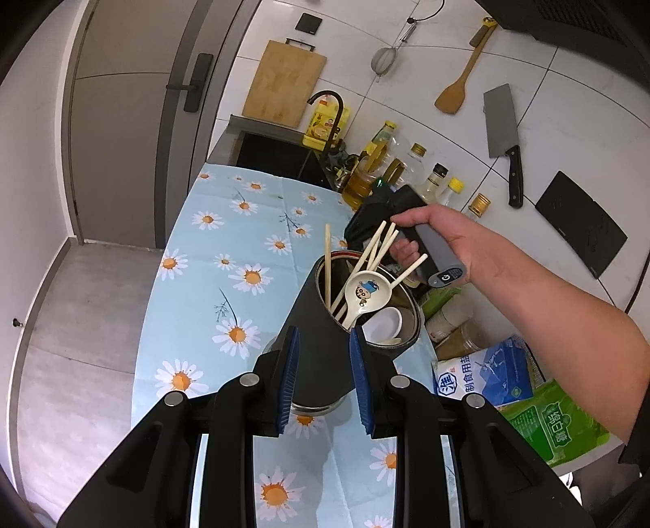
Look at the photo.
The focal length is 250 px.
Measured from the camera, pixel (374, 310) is 23.6 centimeters away.
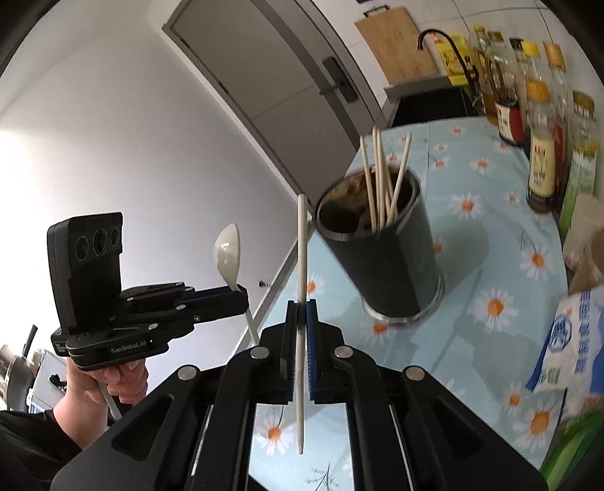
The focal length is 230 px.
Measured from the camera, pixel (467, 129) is 42.4 centimeters away.
